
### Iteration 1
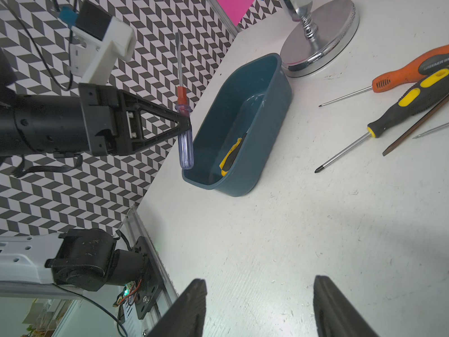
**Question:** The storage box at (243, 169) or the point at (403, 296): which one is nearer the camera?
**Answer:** the point at (403, 296)

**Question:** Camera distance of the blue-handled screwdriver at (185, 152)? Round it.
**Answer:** 28 centimeters

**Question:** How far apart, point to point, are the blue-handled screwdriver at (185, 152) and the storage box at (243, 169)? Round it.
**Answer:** 9 centimeters

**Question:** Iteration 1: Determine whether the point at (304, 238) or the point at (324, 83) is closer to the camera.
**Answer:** the point at (304, 238)

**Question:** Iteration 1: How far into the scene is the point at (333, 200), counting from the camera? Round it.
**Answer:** 20 centimeters


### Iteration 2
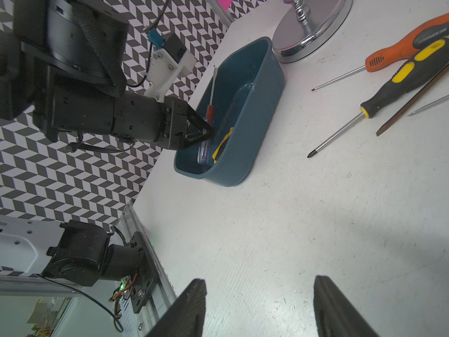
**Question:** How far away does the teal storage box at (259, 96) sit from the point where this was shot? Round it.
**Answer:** 27 centimeters

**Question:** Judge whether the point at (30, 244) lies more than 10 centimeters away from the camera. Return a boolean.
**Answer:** true


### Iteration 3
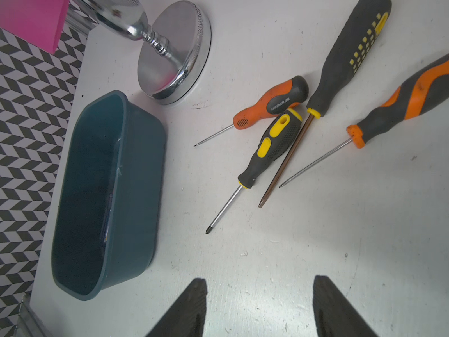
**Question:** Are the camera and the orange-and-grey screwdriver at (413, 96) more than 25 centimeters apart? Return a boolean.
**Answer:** false


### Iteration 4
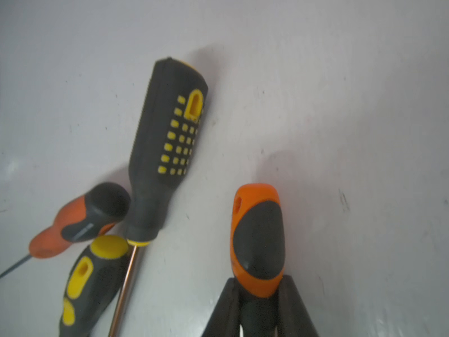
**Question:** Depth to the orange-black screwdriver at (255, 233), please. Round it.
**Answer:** 7 centimeters

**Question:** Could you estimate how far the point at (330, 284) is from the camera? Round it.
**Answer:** 8 centimeters


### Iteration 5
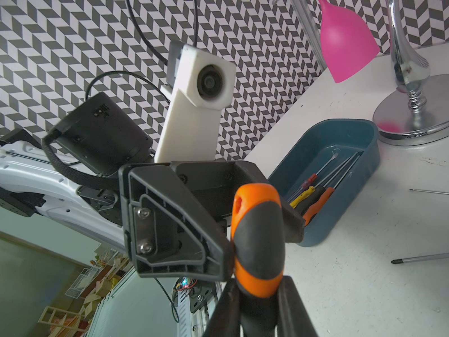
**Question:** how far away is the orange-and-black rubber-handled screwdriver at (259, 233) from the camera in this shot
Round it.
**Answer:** 7 centimeters

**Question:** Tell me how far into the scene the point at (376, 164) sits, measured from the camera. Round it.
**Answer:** 28 centimeters

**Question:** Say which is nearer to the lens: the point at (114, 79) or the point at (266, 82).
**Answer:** the point at (114, 79)

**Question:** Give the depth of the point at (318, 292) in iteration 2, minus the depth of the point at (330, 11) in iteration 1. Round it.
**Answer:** -25 centimeters


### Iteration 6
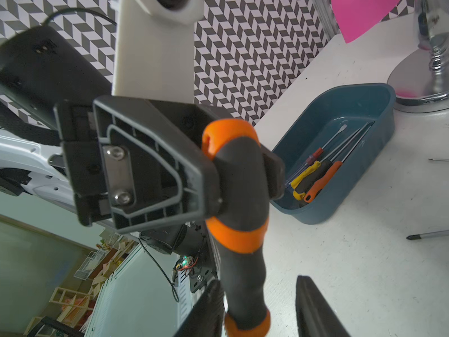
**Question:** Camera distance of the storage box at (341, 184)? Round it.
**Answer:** 24 centimeters

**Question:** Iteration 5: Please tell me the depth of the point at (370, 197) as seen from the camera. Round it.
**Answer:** 27 centimeters

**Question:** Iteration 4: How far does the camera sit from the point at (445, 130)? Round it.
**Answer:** 7 centimeters

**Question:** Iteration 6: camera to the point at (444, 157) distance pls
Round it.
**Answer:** 20 centimeters

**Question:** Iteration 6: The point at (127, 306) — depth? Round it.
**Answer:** 53 centimeters

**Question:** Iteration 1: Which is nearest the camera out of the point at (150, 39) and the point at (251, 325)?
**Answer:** the point at (251, 325)

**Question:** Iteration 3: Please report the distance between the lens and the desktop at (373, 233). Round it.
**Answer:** 13 centimeters

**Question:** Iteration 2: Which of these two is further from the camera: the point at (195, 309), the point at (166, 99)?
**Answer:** the point at (166, 99)

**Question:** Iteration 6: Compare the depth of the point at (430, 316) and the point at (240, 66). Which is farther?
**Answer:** the point at (240, 66)

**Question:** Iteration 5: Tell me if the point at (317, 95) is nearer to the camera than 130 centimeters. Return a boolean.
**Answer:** true

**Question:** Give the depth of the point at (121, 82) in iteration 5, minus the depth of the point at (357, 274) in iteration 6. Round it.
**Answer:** 35 centimeters

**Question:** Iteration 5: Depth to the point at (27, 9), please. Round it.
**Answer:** 47 centimeters

